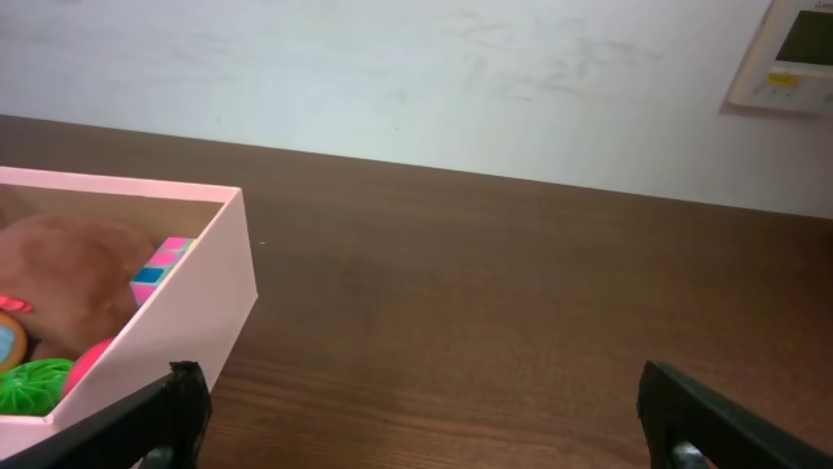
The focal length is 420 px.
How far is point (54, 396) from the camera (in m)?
0.242
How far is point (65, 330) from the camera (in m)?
0.265
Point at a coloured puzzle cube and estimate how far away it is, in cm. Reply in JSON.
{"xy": [143, 280], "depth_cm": 28.3}
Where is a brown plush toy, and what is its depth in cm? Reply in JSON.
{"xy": [73, 258], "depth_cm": 27.4}
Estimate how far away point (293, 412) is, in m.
0.270
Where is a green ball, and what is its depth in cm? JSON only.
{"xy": [33, 382], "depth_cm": 23.8}
